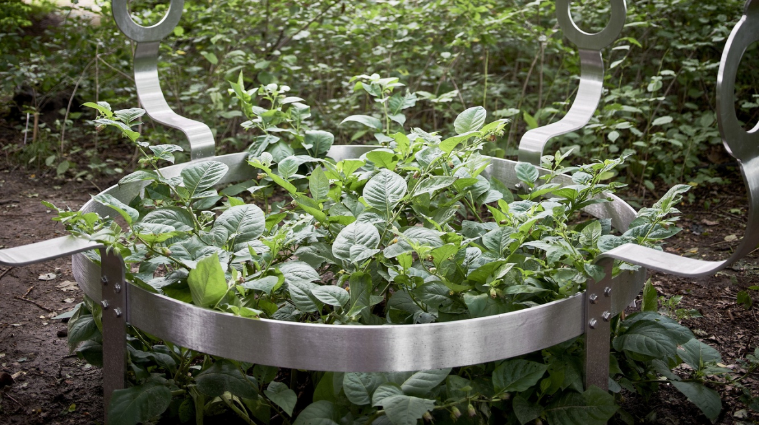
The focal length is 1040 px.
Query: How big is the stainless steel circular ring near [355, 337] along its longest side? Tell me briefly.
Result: My estimate is 0.87 m.
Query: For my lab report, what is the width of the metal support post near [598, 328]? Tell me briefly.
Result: The metal support post near [598, 328]: about 0.04 m.
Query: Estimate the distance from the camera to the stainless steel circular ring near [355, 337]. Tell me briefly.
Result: Looks like 1.64 m.
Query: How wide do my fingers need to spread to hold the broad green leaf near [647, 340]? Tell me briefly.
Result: roughly 0.06 m
